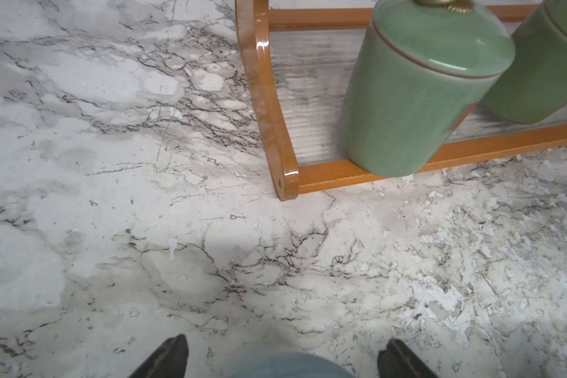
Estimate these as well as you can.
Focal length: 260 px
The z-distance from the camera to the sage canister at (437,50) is 0.122 m.
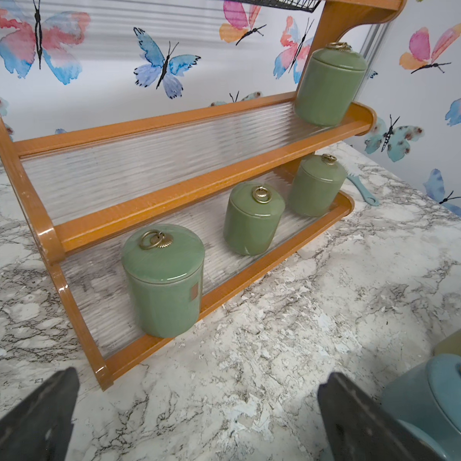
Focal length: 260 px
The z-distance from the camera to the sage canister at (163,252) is 0.237 m.
